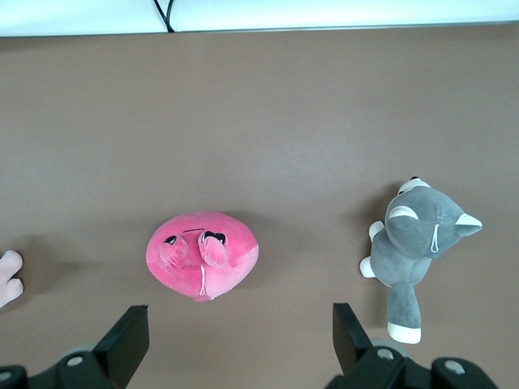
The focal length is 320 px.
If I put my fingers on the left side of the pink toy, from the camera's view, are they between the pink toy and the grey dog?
no

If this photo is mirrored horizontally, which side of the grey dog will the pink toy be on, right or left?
right

